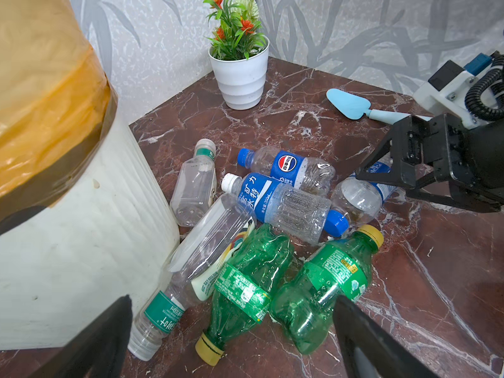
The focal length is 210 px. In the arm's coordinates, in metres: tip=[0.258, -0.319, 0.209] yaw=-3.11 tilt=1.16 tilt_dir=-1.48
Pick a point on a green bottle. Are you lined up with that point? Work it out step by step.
Green bottle: at (337, 273)
Where the gripper would land if lowered vertically: (253, 350)
Offset right in the picture ≈ 0.096 m
Offset up in the picture ≈ 0.055 m
Picture right, in the arm's axes = (cos(yaw), sin(yaw)) = (cos(-3.11), sin(-3.11)) = (-1.000, -0.032)
Picture up, in the arm's axes = (-sin(yaw), cos(yaw)) = (0.032, -1.000)
Move = offset right × picture right + offset up × picture up = 0.096 × (-1.000, -0.032) + 0.055 × (0.032, -1.000) = (-0.094, -0.058) m
New position = tip + move = (0.258, -0.319) + (-0.094, -0.058) = (0.164, -0.377) m
Length of the move = √((-0.094)² + (-0.058)²) = 0.110 m
Lined up (within 0.02 m)? 0.110 ≥ 0.02, so no
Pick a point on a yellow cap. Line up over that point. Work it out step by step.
Yellow cap: at (206, 349)
Where the gripper would land if lowered vertically: (253, 350)
Offset right in the picture ≈ -0.048 m
Offset up in the picture ≈ 0.000 m
Picture right, in the arm's axes = (cos(yaw), sin(yaw)) = (cos(-3.11), sin(-3.11)) = (-1.000, -0.032)
Picture up, in the arm's axes = (-sin(yaw), cos(yaw)) = (0.032, -1.000)
Move = offset right × picture right + offset up × picture up = -0.048 × (-1.000, -0.032) + 0.000 × (0.032, -1.000) = (0.048, 0.002) m
New position = tip + move = (0.258, -0.319) + (0.048, 0.002) = (0.306, -0.317) m
Length of the move = √(0.048² + 0.002²) = 0.048 m
Lined up before the move (within 0.02 m)? 0.048 ≥ 0.02, so no
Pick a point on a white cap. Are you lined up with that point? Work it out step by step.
White cap: at (230, 177)
Where the gripper would land if lowered vertically: (253, 350)
Offset right in the picture ≈ -0.018 m
Offset up in the picture ≈ 0.206 m
Picture right, in the arm's axes = (cos(yaw), sin(yaw)) = (cos(-3.11), sin(-3.11)) = (-1.000, -0.032)
Picture up, in the arm's axes = (-sin(yaw), cos(yaw)) = (0.032, -1.000)
Move = offset right × picture right + offset up × picture up = -0.018 × (-1.000, -0.032) + 0.206 × (0.032, -1.000) = (0.025, -0.205) m
New position = tip + move = (0.258, -0.319) + (0.025, -0.205) = (0.283, -0.524) m
Length of the move = √(0.025² + (-0.205)²) = 0.207 m
Lined up (within 0.02 m)? 0.207 ≥ 0.02, so no
